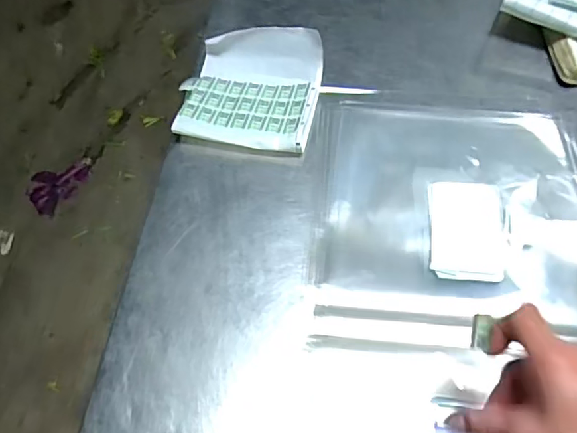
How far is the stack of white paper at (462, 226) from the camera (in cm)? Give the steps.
Opposite edges: (467, 182), (467, 280)
True size ≈ 9.4 cm
Apparent size = 280 - 182 = 98 px
Focal length ≈ 520 px
Depth = focal length × true size / apparent size = 520 × 9.4 / 98 = 49.9 cm
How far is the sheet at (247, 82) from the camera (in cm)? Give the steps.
Opposite edges: (179, 89), (320, 89)
True size ≈ 16.4 cm
Apparent size = 320 - 179 = 141 px
Depth = focal length × true size / apparent size = 520 × 16.4 / 141 = 60.5 cm
